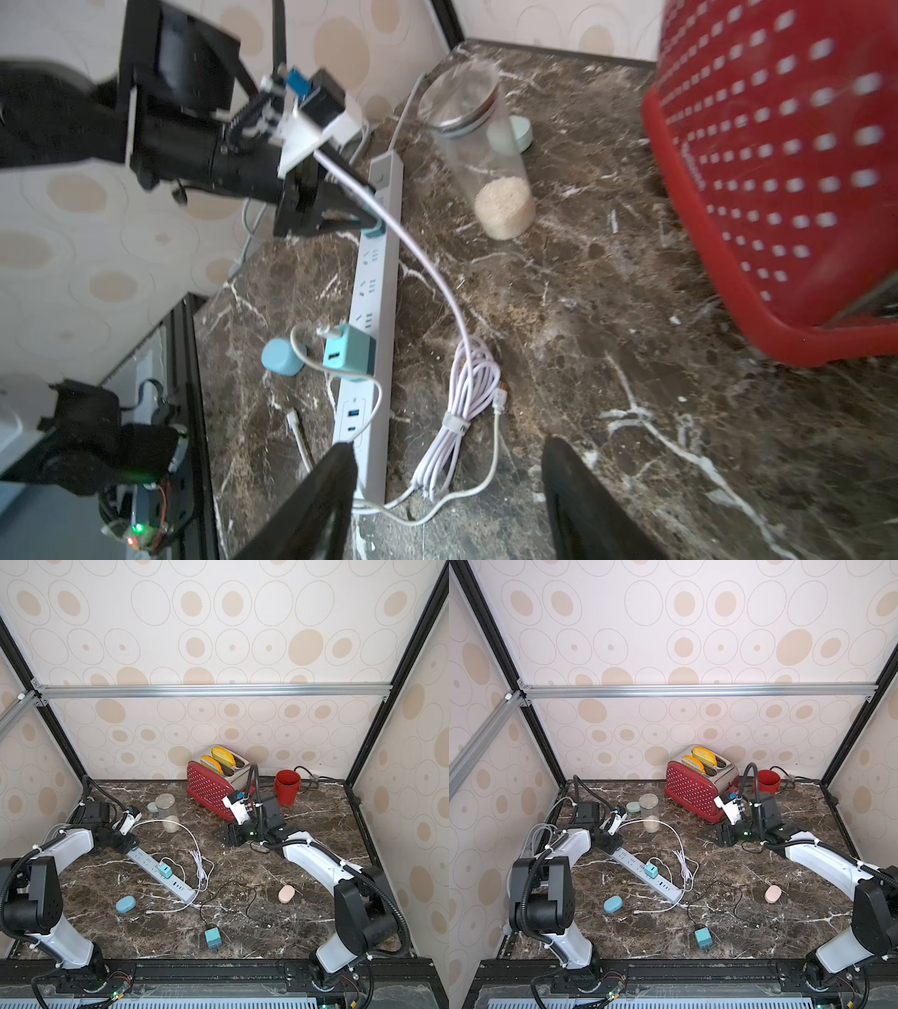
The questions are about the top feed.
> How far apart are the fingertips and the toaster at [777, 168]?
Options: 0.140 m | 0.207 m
0.207 m
